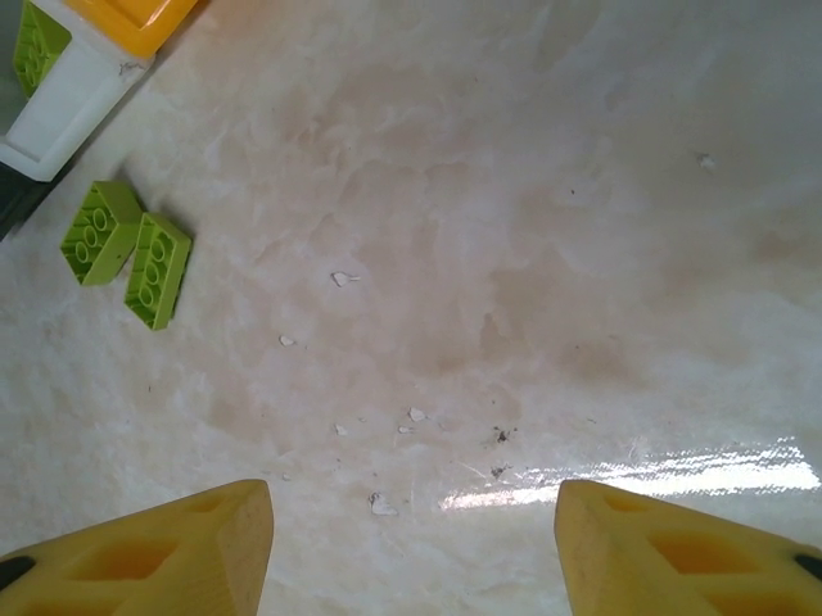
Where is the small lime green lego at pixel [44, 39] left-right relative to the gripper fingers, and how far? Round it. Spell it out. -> Left: nineteen centimetres
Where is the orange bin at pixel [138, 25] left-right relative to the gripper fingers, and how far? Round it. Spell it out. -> Left: twelve centimetres
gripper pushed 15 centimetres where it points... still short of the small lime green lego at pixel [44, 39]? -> Yep
